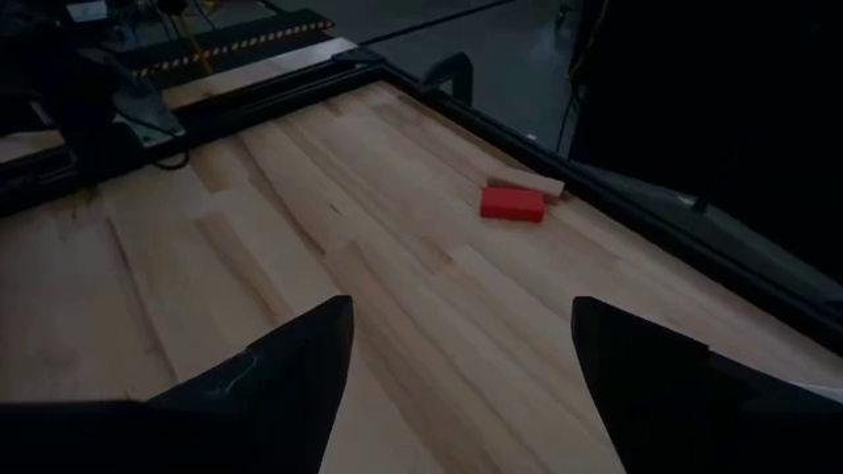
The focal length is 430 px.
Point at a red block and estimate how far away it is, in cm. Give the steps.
Position in the image: (516, 204)
Edges: (481, 202), (542, 206)
Size in the image = √((542 − 481)² + (206 − 202)²) = 61 px
Actual size ≈ 5.9 cm
Depth = focal length × actual size ÷ size in the image = 430 × 5.9 ÷ 61 = 41.6 cm
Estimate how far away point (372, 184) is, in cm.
46.3
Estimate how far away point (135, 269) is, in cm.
38.5
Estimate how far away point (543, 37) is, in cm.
295.1
